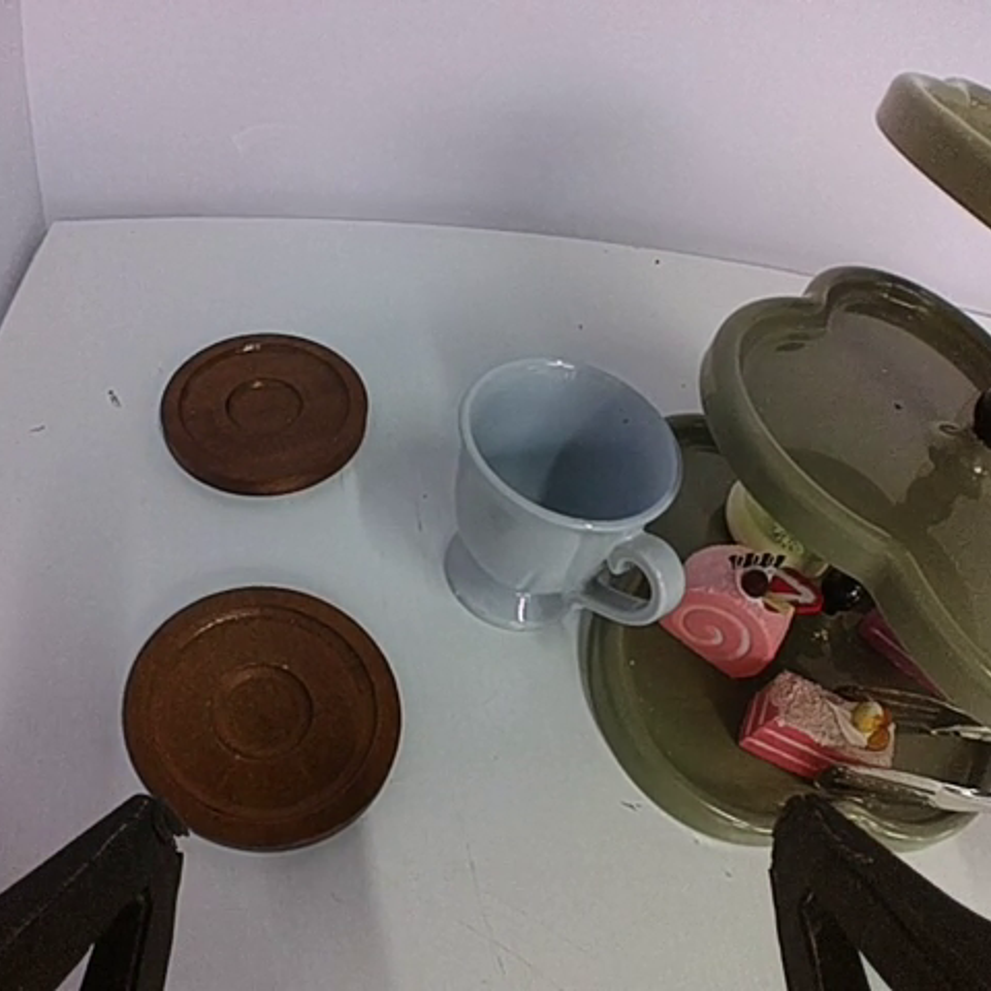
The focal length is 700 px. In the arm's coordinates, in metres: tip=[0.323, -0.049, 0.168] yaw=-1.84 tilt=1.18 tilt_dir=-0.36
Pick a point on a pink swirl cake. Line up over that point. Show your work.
Pink swirl cake: at (727, 612)
Spot straight below the gripper: (380, 929)
Gap right in the picture: about 0.138 m
Gap up in the picture: about 0.128 m
Picture right, in the arm's axes = (cos(yaw), sin(yaw)) = (cos(-1.84), sin(-1.84)) = (-0.266, -0.964)
Picture up, in the arm's axes = (-sin(yaw), cos(yaw)) = (0.964, -0.266)
Move = gap right * picture right + gap up * picture up = 0.138 * (-0.266, -0.964) + 0.128 * (0.964, -0.266) = (0.087, -0.167) m
Target = tip + move = (0.323, -0.049) + (0.087, -0.167) = (0.410, -0.216) m
Length of the move = sqrt(0.087^2 + (-0.167)^2) = 0.188 m
Lined up before moving (within 0.02 m)? 0.188 >= 0.02, so no
